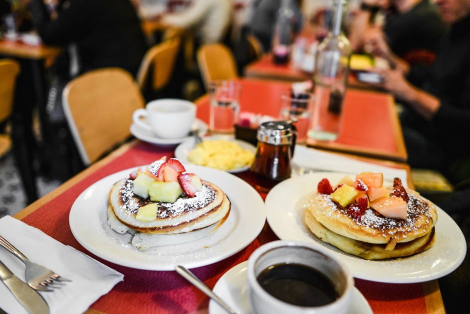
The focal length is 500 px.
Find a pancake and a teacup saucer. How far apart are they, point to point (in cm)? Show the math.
Pancake: pixel (369, 247), depth ≈ 64.3 cm
Teacup saucer: pixel (160, 141), depth ≈ 92.2 cm
Gap across the image ≈ 34.4 cm
Depth gap = 92.2 − 64.3 = 27.9 cm
Distance = √(gap across the image² + depth gap²) = √(34.4² + 27.9²) = 44.3 cm
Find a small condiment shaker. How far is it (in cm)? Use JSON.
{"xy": [273, 154], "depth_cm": 78.5}
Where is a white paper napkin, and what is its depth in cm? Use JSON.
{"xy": [342, 164], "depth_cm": 87.4}
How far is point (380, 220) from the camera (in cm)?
66.2
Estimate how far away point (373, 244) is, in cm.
64.3
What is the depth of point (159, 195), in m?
0.661
